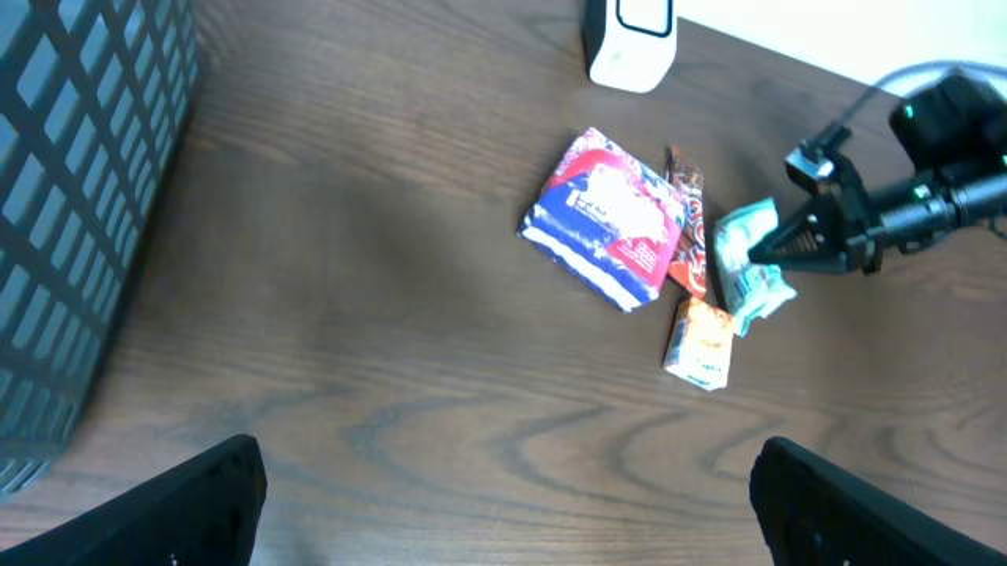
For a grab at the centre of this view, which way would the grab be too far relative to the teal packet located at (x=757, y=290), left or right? Left.
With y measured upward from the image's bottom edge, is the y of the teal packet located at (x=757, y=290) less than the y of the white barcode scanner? Yes.
